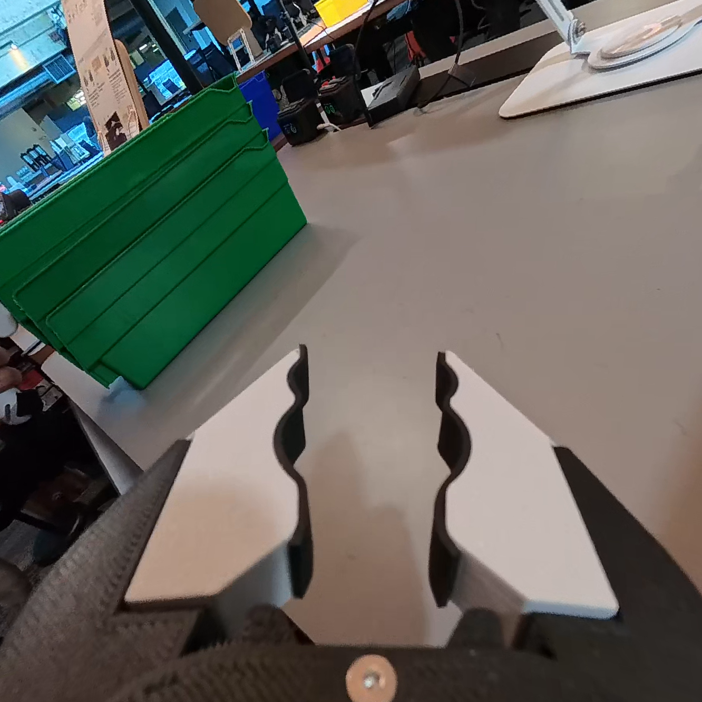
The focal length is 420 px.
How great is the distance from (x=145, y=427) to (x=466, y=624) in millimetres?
375

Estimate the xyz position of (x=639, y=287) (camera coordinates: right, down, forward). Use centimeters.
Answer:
(15.2, -3.2, 21.8)

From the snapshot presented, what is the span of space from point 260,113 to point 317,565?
3.115 ft

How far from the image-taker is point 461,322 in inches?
10.53

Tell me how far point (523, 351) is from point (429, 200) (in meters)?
0.231

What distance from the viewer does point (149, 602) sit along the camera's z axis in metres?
0.061

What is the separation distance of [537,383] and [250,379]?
22.2cm

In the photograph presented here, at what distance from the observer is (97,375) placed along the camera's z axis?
1.362ft

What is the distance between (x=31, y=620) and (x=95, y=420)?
429 mm

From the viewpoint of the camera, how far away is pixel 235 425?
97 mm

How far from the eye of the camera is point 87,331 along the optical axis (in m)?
0.395

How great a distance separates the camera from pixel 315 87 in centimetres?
78.5

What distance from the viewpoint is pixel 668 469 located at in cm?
15.1

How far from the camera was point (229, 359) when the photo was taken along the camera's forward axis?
15.21 inches

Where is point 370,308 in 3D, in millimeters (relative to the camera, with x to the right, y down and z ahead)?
(16, -30, 331)

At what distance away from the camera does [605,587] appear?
0.059 m

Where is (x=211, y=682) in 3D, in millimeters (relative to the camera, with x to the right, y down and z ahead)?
(-16, 39, 47)
